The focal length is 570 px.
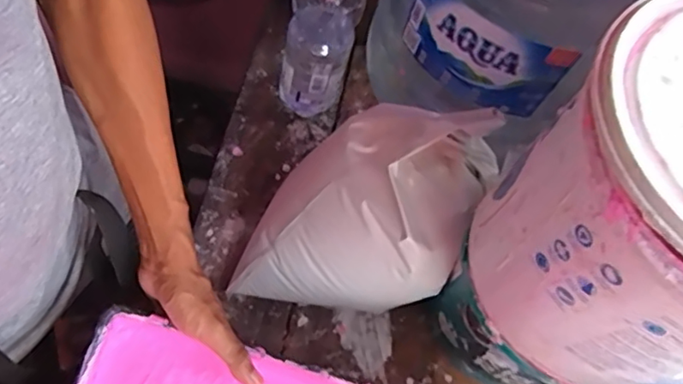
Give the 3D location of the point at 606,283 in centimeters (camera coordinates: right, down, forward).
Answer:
(12.8, 4.4, 29.9)

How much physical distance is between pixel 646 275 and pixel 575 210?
45 mm

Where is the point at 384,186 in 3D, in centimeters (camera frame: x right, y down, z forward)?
(3.6, -0.5, 50.2)

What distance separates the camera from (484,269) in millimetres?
417

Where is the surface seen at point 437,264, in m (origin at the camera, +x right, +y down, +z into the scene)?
(0.080, 0.062, 0.505)

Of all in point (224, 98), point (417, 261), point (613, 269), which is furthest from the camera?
point (224, 98)

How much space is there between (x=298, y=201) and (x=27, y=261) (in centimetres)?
25.9

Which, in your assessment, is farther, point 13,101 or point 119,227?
point 119,227

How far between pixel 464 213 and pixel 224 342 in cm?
23.0

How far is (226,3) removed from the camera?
1.33 metres

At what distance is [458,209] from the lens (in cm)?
50.9

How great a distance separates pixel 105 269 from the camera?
478mm

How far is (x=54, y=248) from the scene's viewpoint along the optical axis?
0.38m

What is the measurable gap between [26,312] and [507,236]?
36.0 cm

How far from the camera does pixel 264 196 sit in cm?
61.6

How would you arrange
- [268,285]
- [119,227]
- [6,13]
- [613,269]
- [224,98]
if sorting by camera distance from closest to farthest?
[6,13] → [613,269] → [119,227] → [268,285] → [224,98]

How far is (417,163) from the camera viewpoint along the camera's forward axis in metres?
0.52

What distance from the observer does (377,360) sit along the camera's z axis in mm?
566

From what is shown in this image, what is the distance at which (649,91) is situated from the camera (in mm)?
282

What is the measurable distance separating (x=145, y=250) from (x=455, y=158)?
284 mm

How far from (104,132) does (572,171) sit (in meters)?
0.32

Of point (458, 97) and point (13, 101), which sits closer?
point (13, 101)

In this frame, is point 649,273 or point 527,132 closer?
point 649,273
